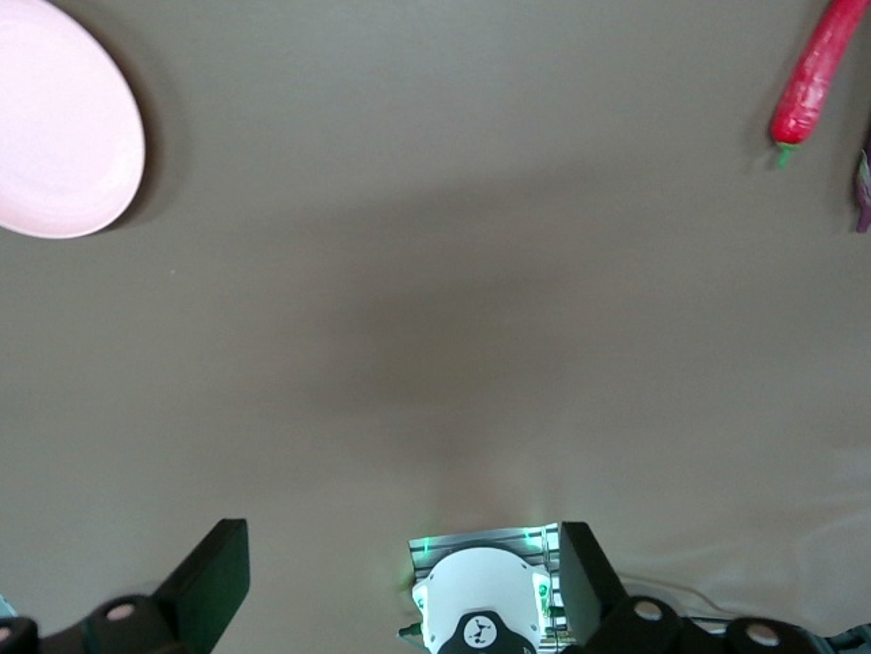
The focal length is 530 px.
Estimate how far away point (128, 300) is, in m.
0.533
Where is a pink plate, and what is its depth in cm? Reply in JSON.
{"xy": [71, 121], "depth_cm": 45.0}
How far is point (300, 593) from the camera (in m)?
0.726
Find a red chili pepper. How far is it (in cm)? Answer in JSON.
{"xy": [803, 101], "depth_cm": 44.1}
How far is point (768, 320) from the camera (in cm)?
54.9
